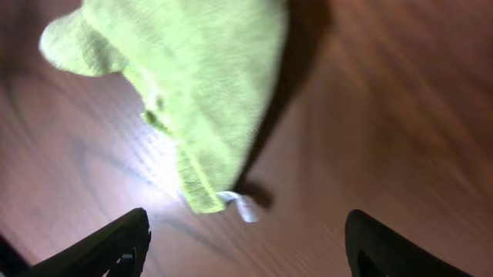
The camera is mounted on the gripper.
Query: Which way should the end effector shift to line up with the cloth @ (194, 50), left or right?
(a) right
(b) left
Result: b
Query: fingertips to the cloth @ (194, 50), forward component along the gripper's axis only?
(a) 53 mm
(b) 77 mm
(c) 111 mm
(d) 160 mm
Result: c
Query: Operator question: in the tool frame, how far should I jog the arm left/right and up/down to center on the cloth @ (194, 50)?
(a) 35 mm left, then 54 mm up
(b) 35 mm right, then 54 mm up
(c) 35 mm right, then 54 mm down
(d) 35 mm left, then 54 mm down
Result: a
